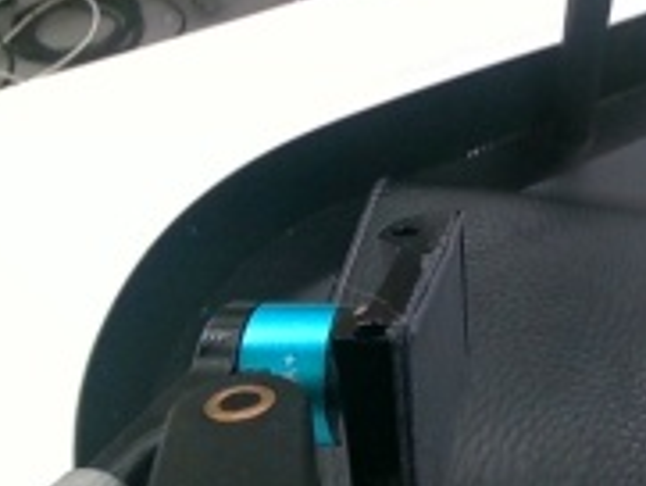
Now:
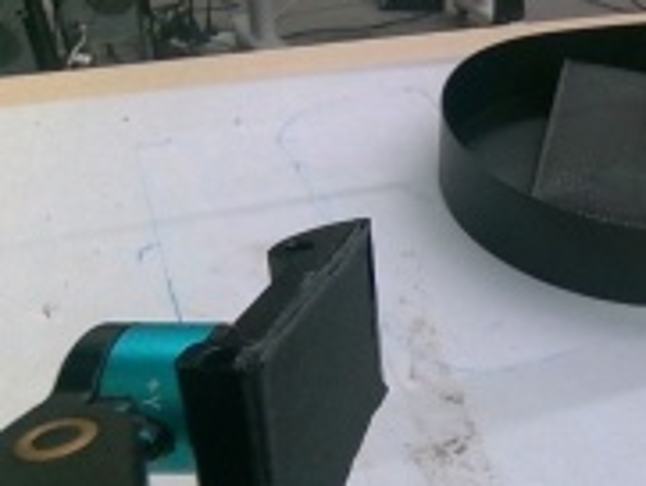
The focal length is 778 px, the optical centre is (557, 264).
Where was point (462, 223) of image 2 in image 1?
out of view
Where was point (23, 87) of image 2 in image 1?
out of view
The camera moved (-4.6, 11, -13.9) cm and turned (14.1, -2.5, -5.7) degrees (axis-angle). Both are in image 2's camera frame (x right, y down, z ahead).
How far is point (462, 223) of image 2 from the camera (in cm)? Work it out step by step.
Same point in image 1: out of view, so can't triangulate
Depth by eye ≈ 27.3 cm
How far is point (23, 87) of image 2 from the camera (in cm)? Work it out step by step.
Same point in image 1: out of view, so can't triangulate
Depth by eye ≈ 33.4 cm
